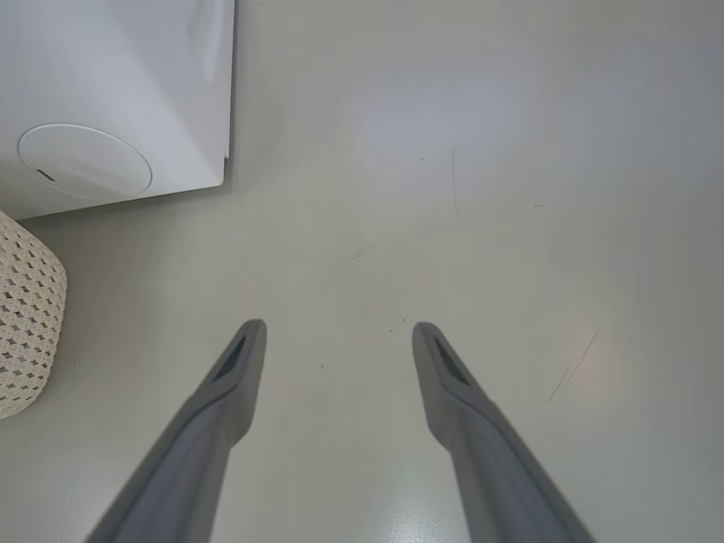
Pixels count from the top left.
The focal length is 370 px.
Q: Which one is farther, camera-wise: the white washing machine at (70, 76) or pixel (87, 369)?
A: pixel (87, 369)
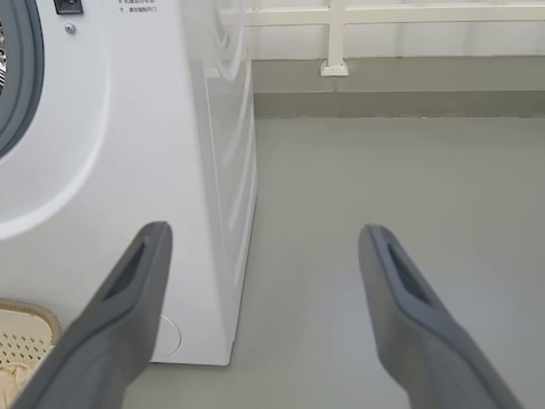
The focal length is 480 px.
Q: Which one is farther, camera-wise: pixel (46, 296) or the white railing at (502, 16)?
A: the white railing at (502, 16)
